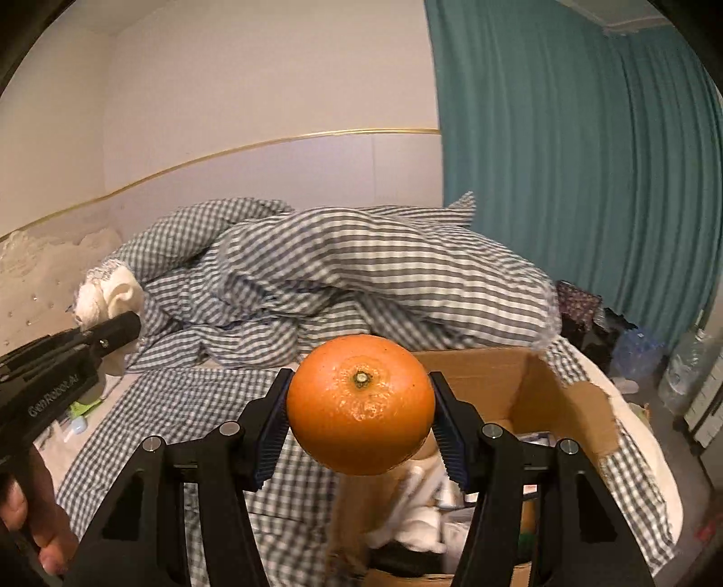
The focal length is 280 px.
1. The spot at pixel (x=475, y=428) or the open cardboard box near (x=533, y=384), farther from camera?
open cardboard box near (x=533, y=384)
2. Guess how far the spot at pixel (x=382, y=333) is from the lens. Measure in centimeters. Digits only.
50
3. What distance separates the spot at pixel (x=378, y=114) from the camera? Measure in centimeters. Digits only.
110
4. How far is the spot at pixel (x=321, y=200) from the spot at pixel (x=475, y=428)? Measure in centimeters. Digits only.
136
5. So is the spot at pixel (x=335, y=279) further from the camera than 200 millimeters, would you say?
yes
